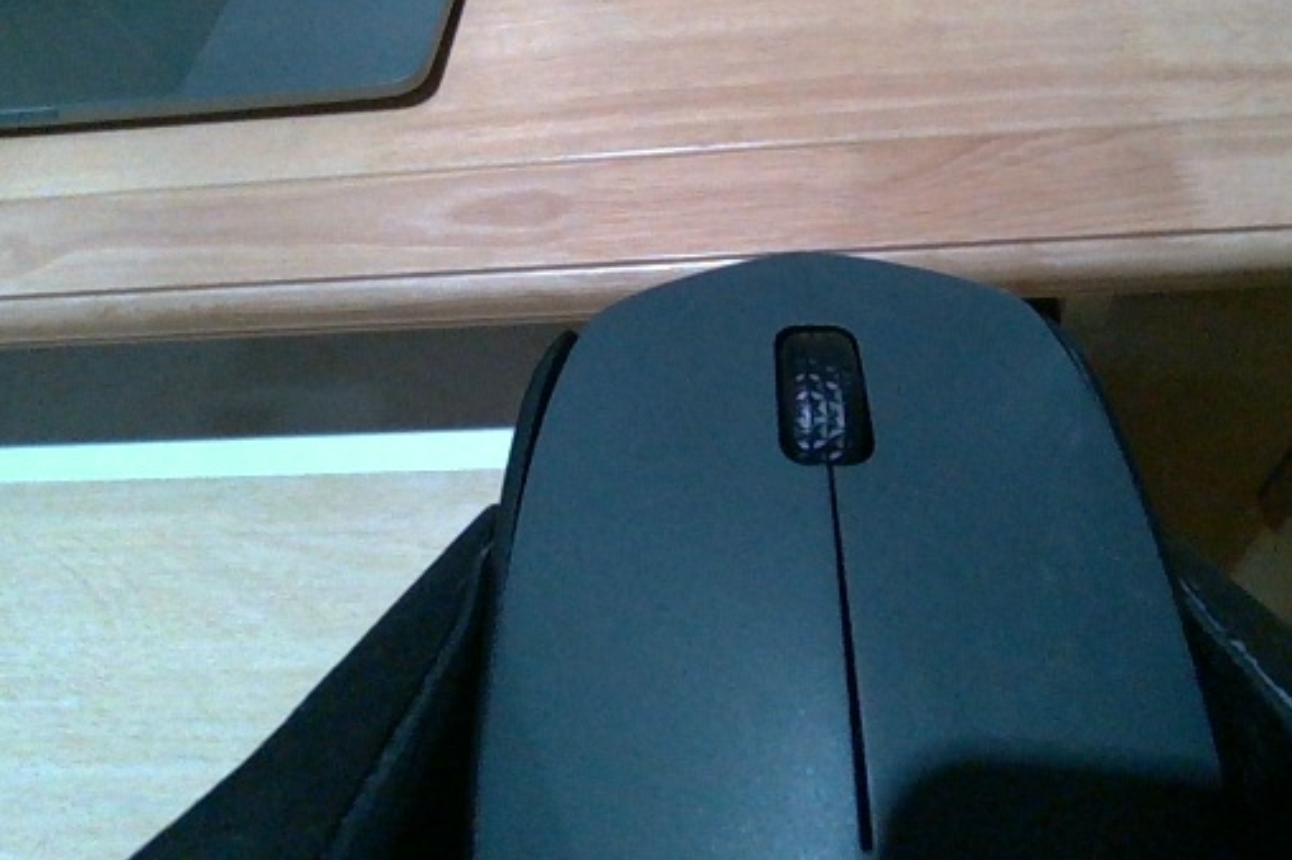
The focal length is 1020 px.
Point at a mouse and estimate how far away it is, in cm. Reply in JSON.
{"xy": [835, 632], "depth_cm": 7.5}
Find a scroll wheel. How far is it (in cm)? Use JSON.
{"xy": [825, 421], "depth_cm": 8.8}
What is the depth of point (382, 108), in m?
0.33
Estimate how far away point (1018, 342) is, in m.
0.10
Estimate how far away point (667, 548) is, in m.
0.08
